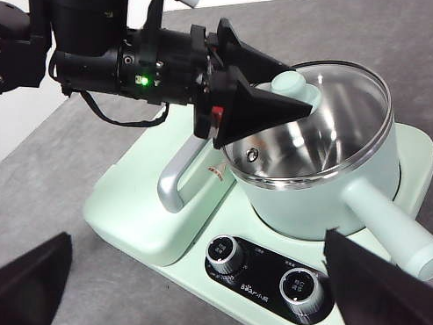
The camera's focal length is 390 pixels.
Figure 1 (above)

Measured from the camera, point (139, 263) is 520 millimetres away.
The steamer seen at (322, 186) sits 320 millimetres from the camera.
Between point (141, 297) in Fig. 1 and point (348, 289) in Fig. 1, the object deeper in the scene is point (141, 297) in Fig. 1.
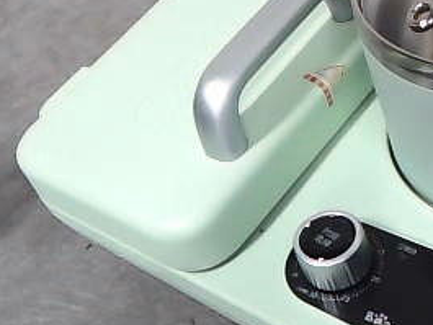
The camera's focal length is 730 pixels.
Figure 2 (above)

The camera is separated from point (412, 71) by 292 millimetres.
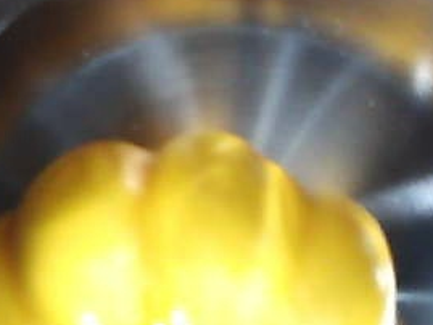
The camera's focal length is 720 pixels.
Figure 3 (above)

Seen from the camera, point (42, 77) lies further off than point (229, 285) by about 53 millimetres.
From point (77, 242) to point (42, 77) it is 59 millimetres.
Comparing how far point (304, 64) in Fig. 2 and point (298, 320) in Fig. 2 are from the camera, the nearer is point (298, 320) in Fig. 2.
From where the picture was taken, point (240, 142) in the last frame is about 106 millimetres away.
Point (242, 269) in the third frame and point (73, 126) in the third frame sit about 67 millimetres from each other.
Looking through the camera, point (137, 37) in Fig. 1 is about 295 millimetres away.
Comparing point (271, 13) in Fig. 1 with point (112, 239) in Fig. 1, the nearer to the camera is point (112, 239) in Fig. 1.
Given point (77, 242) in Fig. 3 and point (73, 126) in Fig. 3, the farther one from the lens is point (73, 126) in Fig. 3.
